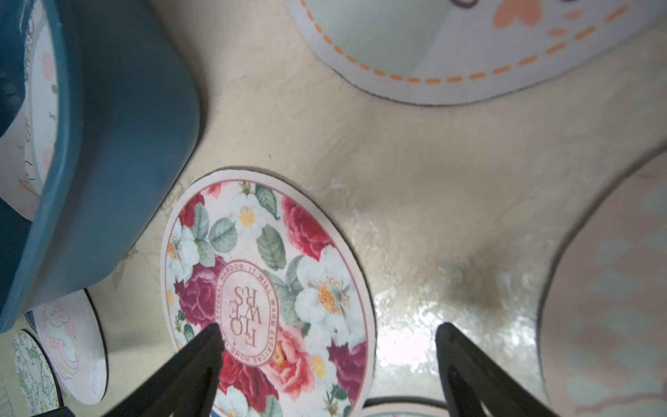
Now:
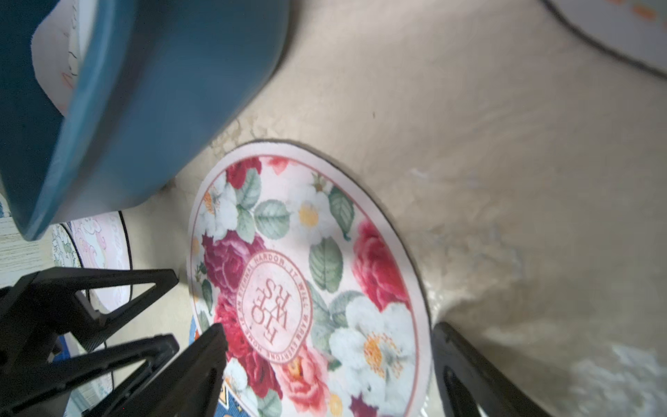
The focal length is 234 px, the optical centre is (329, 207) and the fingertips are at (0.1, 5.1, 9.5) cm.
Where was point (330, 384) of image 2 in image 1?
[309, 349]
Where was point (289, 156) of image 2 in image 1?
[220, 180]
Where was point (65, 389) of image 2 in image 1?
out of view
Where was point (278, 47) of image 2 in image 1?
[196, 125]
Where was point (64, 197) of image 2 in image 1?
[36, 276]
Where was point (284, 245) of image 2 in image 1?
[238, 251]
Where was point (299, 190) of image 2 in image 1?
[235, 201]
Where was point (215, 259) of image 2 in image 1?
[190, 299]
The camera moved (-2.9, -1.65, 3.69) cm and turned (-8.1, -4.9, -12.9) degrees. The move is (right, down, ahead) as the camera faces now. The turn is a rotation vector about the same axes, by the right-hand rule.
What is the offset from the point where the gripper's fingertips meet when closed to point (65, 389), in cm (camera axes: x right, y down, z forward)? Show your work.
In image 1: out of view, so can't triangulate
Estimated depth ≈ 12.6 cm
Right of the camera ≈ -14.2 cm
Down from the camera ≈ 9.2 cm
From the fingertips = (right, down, depth) - fingertips = (-14.2, 9.2, 12.6) - (0.1, 5.1, 9.5) = (-14.3, 4.1, 3.1) cm
Is that point where the fingertips would close? no
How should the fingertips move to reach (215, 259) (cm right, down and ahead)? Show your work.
In image 1: (190, 299)
Lens distortion: small, but non-square pixels can throw off triangulation
Estimated depth ≈ 17.3 cm
Right of the camera ≈ -8.4 cm
Down from the camera ≈ 3.6 cm
From the fingertips = (right, down, depth) - fingertips = (-8.4, 3.6, 17.3) - (0.1, 5.1, 9.5) = (-8.5, -1.5, 7.8) cm
Is that point where the fingertips would close? no
